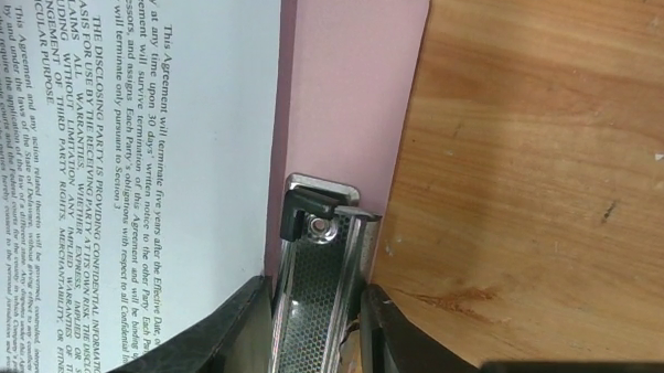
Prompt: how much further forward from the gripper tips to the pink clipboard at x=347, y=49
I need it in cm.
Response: 3.6

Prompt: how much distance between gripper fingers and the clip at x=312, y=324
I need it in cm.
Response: 1.2

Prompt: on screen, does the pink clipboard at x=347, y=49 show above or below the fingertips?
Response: above

